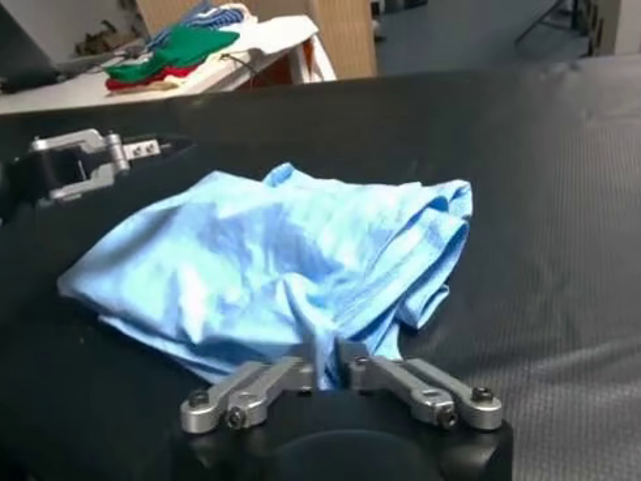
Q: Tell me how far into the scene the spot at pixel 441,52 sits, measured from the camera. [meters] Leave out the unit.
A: 3.184
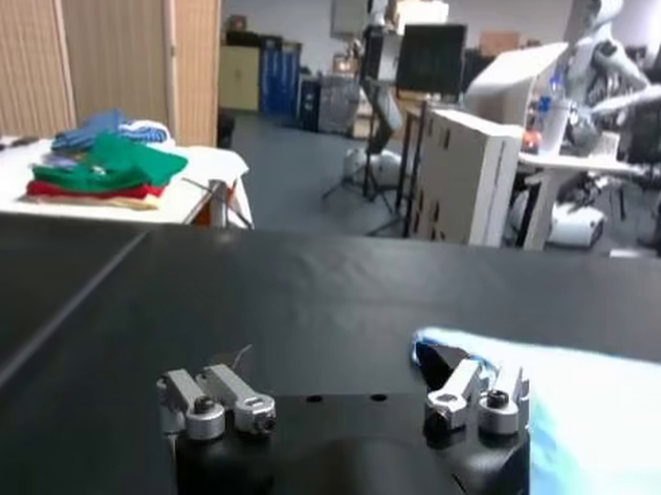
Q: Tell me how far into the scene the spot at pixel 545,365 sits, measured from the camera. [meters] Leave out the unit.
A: 0.433
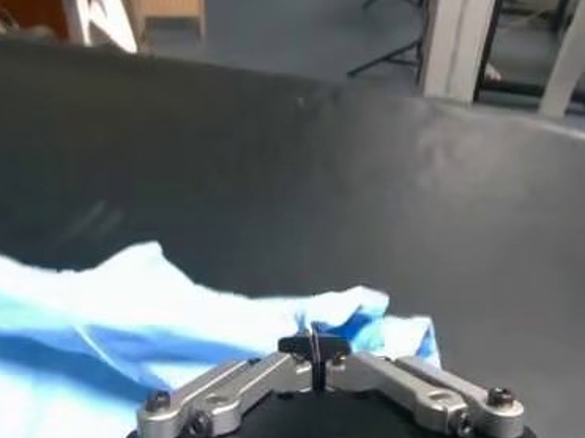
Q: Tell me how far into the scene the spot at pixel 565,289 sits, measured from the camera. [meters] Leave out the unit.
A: 0.320
